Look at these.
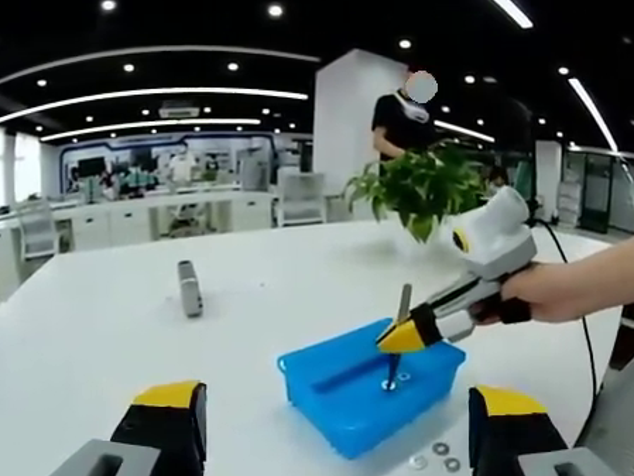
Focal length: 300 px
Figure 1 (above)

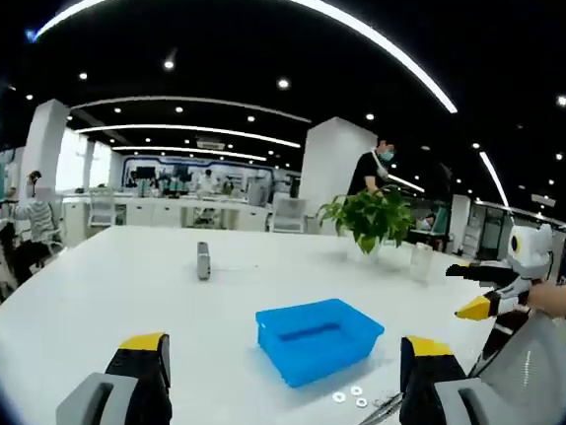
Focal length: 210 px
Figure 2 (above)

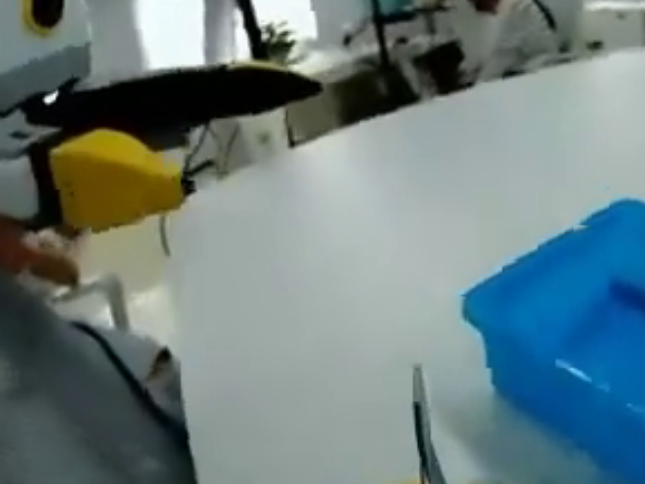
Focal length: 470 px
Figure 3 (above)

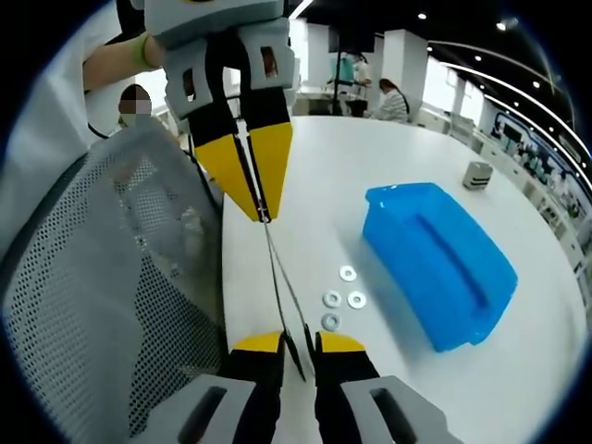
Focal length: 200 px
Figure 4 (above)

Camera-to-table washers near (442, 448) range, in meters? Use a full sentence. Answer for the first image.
From where the picture was taken, the table washers near (442, 448) are about 0.204 metres away.
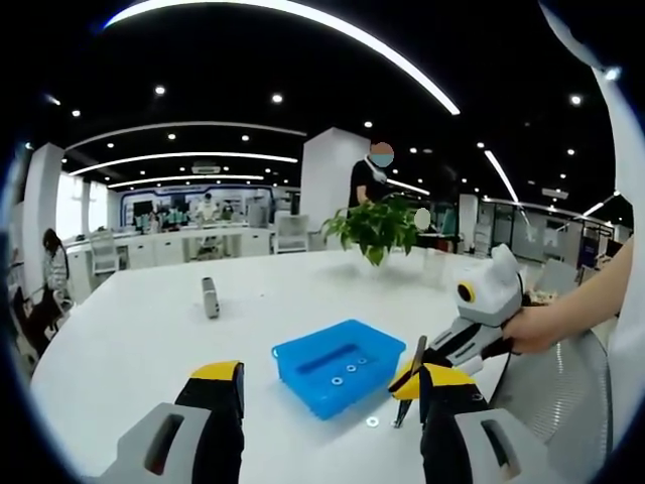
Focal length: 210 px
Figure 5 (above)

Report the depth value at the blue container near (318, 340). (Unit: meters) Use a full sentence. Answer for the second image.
The blue container near (318, 340) sits 0.288 metres from the camera.
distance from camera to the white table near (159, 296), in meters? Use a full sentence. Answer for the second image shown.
From the lens, the white table near (159, 296) is about 0.348 metres away.
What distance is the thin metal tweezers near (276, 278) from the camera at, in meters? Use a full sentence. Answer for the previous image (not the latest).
The picture puts the thin metal tweezers near (276, 278) at a depth of 0.171 metres.
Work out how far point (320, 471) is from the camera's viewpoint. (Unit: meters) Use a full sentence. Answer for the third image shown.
The camera sees point (320, 471) at a depth of 0.198 metres.
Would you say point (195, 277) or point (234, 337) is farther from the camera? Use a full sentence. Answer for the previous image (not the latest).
Of the pair point (195, 277) and point (234, 337), the one farther out is point (195, 277).
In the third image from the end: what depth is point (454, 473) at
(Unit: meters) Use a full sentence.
The camera is separated from point (454, 473) by 0.172 metres.
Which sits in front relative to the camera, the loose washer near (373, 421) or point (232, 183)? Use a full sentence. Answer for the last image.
Checking the loose washer near (373, 421) against point (232, 183), the one with less depth is the loose washer near (373, 421).
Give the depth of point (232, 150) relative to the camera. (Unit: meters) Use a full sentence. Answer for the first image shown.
The distance from the camera to point (232, 150) is 5.157 metres.
